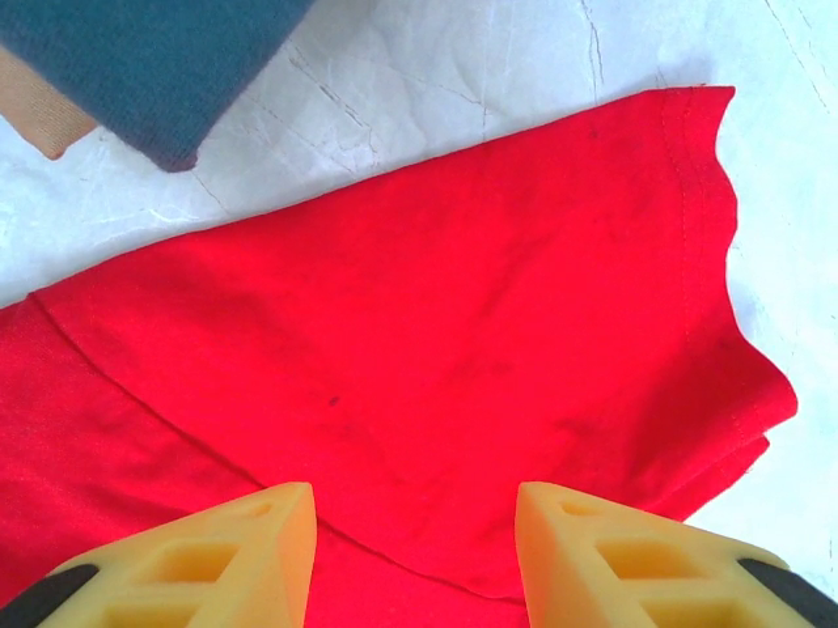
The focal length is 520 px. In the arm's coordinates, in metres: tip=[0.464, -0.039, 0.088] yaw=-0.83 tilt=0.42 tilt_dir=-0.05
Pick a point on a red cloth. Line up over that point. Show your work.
Red cloth: at (475, 321)
Going straight down, the gripper lands at: (350, 401)
Gap right in the picture: about 0.039 m
Gap up in the picture: about 0.022 m
Picture right, in the arm's axes = (cos(yaw), sin(yaw)) = (cos(-0.83), sin(-0.83)) = (0.675, -0.738)
Picture up, in the arm's axes = (-sin(yaw), cos(yaw)) = (0.738, 0.675)
Move = gap right * picture right + gap up * picture up = 0.039 * (0.675, -0.738) + 0.022 * (0.738, 0.675) = (0.043, -0.014) m
New position = tip + move = (0.464, -0.039) + (0.043, -0.014) = (0.507, -0.053) m
Distance to move = sqrt(0.043^2 + (-0.014)^2) = 0.045 m
Lined up to begin with (within 0.02 m)? 0.045 >= 0.02, so no
